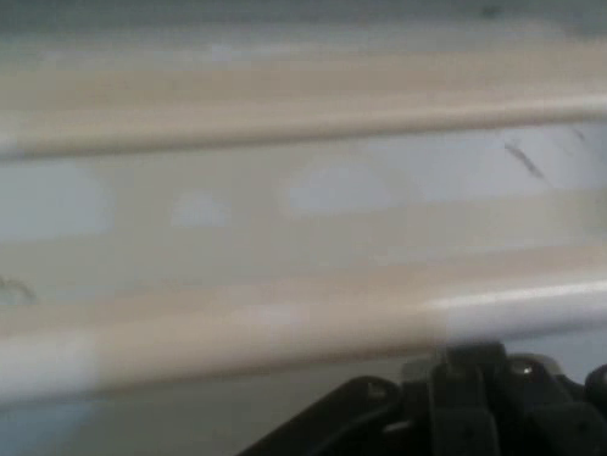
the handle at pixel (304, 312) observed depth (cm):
14.4
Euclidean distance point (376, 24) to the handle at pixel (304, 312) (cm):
24.7
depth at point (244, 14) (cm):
35.5
